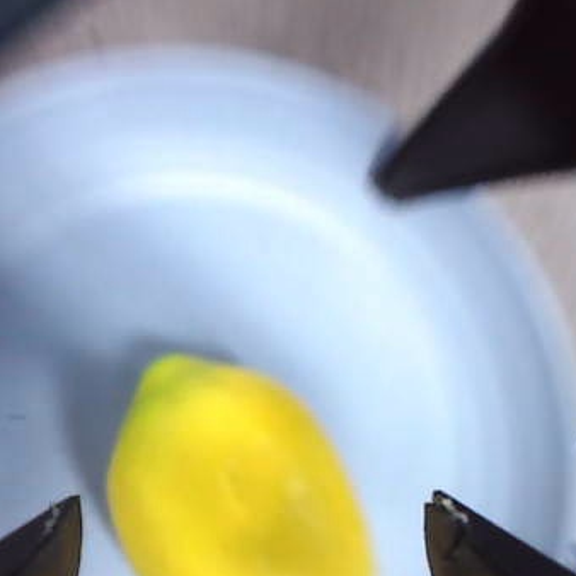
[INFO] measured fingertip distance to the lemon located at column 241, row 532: 3 inches
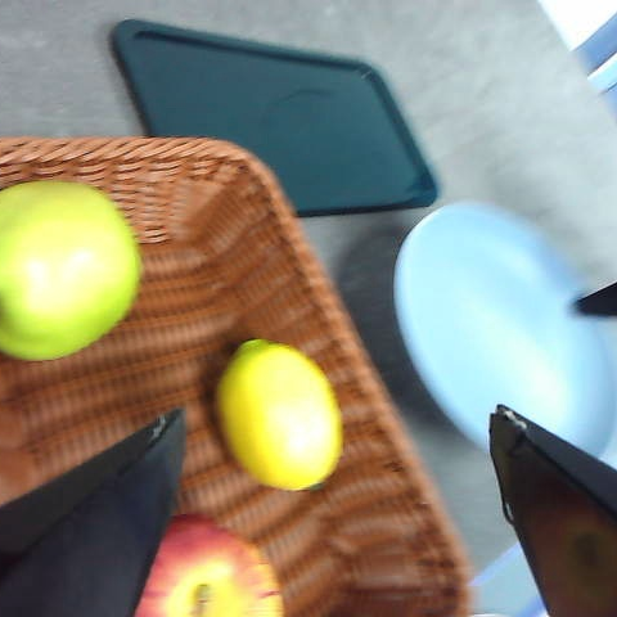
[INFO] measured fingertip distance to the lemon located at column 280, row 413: 6 inches
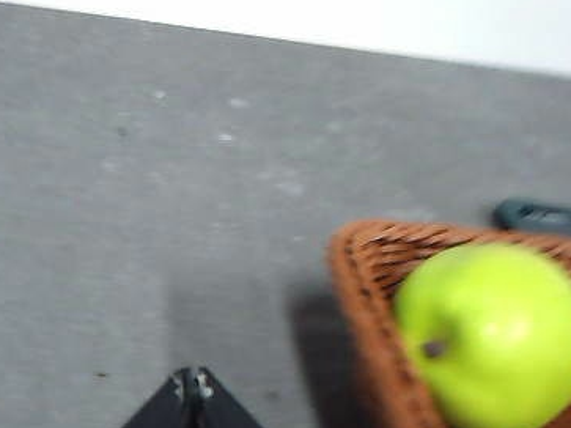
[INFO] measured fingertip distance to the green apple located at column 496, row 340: 6 inches
